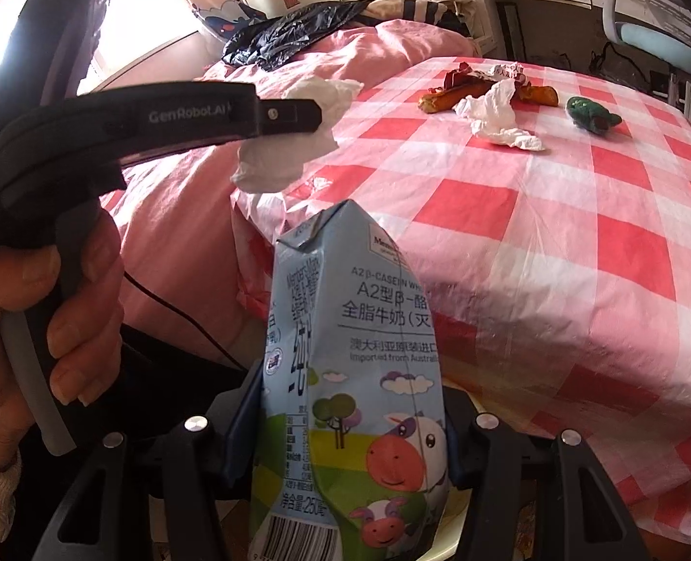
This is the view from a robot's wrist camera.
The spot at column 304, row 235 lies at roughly 102 millimeters from the camera.
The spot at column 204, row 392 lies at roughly 296 millimeters from the camera.
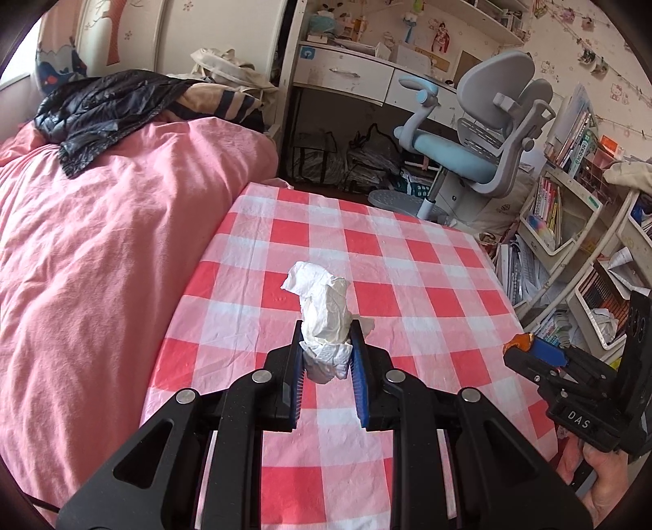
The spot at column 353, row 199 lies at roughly 1389 millimeters from the camera.
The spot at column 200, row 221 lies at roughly 309 millimeters from the camera.
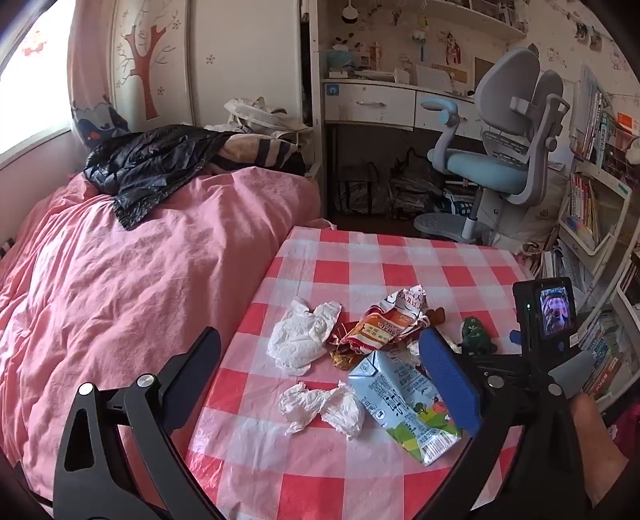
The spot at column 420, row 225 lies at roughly 1003 millimeters from the camera.
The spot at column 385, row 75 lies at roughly 847 millimeters from the camera.
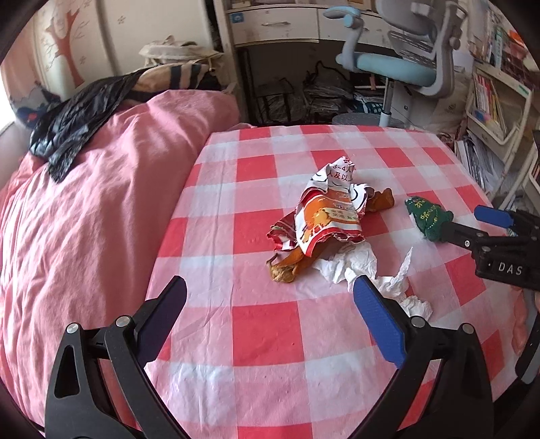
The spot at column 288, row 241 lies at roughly 190 millimeters from the camera.
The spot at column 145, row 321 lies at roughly 66 millimeters from the camera.
